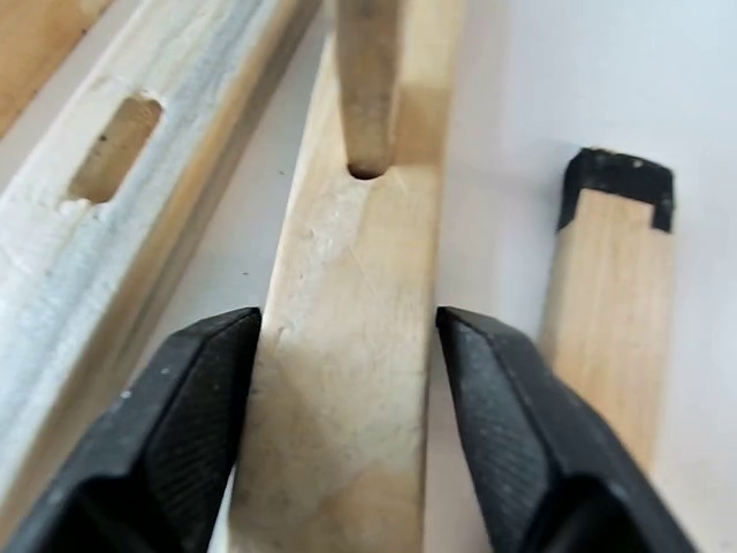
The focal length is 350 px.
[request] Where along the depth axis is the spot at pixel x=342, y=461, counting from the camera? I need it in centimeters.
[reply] Around 7.5cm
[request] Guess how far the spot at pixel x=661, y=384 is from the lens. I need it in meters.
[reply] Around 0.086m
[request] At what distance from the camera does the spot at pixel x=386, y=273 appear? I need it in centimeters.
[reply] Around 8.5cm
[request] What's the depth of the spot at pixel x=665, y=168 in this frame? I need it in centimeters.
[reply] Around 10.3cm
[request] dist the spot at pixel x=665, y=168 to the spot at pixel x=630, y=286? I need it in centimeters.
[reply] Around 4.0cm
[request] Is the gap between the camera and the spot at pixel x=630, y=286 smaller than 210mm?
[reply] Yes
